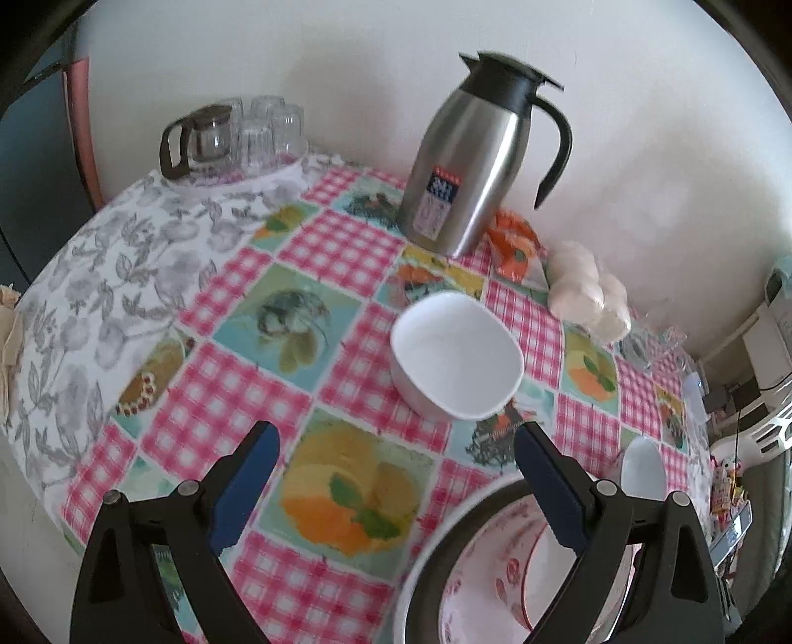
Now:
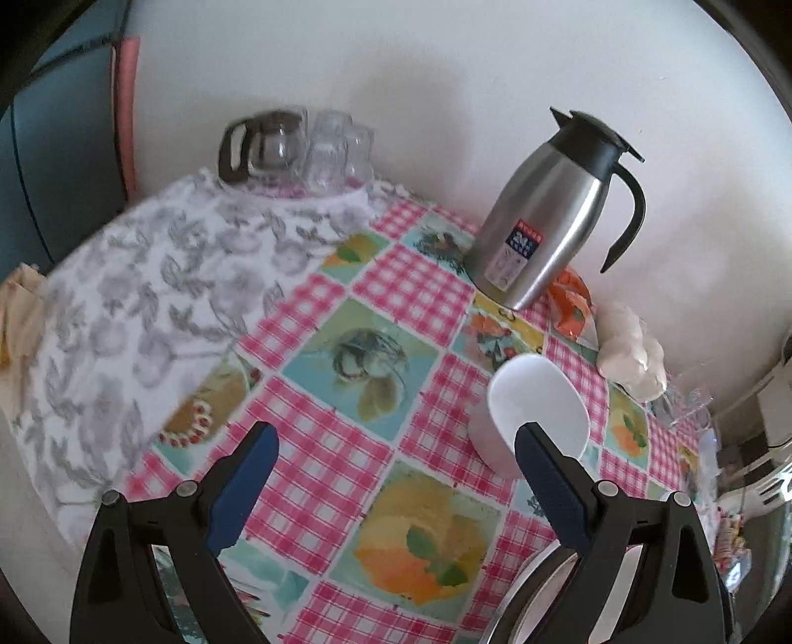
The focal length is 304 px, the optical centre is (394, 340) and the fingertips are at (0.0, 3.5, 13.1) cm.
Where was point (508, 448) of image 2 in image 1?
[421, 391]
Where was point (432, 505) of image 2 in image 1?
[354, 452]
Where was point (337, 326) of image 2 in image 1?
[262, 290]
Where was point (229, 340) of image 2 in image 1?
[170, 317]
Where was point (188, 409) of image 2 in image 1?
[137, 381]
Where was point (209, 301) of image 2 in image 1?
[154, 286]
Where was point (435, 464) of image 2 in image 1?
[357, 412]
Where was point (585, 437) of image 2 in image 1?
[520, 375]
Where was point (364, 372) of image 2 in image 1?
[286, 329]
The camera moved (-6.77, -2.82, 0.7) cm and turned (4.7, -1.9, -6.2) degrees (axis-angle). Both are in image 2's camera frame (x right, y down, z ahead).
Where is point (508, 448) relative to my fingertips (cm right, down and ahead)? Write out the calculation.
Match in image 1: (421, 391)
Lens distortion: too large to triangulate
Depth by eye ≈ 20.7 cm
Right of the camera ≈ 8.5 cm
Down from the camera ≈ 8.1 cm
Offset = (right, down, depth) - fingertips = (8.5, 8.1, 20.7) - (0.0, 3.5, 13.1) = (8.5, 4.6, 7.6) cm
Between the fingers? no
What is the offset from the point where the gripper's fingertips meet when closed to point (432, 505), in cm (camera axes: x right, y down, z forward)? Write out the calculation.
Match in image 1: (354, 452)
Lens distortion: too large to triangulate
Depth by eye ≈ 22.6 cm
Right of the camera ≈ 3.2 cm
Down from the camera ≈ 13.7 cm
Offset = (right, down, depth) - fingertips = (3.2, 13.7, 22.6) - (0.0, 3.5, 13.1) = (3.2, 10.2, 9.5) cm
Between the fingers? no
